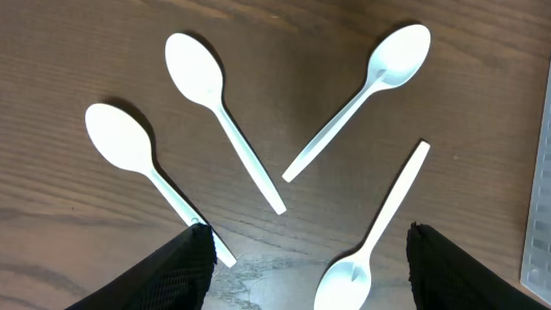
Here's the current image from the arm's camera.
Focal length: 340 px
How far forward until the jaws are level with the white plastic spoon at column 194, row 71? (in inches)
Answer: 7.6 in.
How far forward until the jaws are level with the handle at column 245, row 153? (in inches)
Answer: 6.6 in.
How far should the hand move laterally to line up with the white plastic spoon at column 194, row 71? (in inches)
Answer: Left: 3.6 in.
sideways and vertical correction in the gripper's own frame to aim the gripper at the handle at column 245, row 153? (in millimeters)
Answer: Left: 50 mm, down: 72 mm.
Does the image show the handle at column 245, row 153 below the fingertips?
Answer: No.
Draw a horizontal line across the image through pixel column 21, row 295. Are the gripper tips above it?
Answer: Yes.
